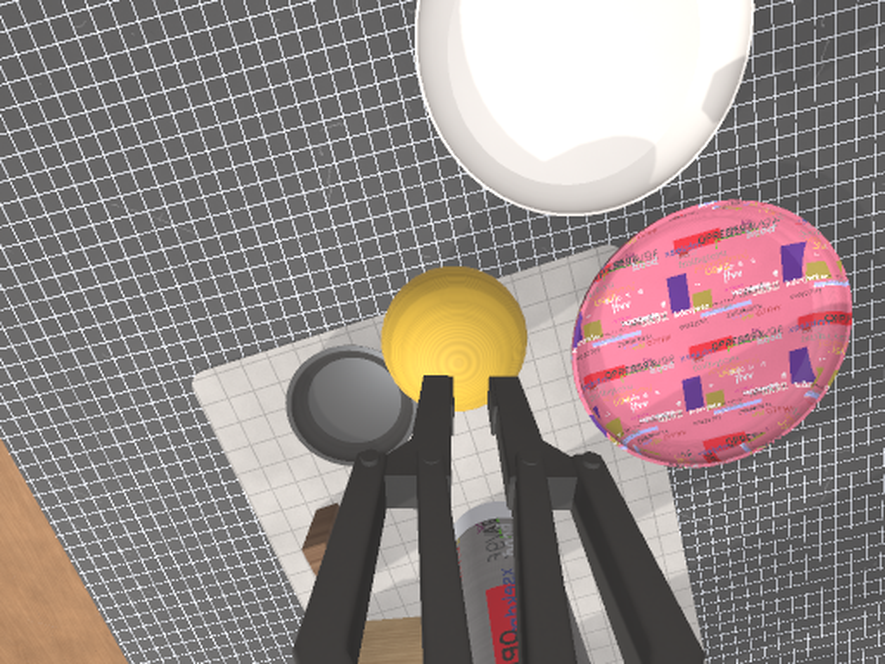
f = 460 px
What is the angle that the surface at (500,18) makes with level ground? 0°
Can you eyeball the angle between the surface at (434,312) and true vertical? 51°
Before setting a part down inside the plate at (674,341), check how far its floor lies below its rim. 1.0 cm
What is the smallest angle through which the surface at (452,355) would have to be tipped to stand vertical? 82°
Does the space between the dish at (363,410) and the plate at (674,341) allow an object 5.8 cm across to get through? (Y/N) Y
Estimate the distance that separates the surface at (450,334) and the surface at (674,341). 13.9 cm
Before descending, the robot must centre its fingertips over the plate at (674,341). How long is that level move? 13.2 cm
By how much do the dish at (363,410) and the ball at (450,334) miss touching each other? 0.7 cm
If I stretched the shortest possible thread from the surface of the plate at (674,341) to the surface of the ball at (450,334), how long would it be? 3.2 cm
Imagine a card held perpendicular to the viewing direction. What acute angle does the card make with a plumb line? 74°
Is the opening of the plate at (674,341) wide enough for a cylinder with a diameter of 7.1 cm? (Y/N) Y
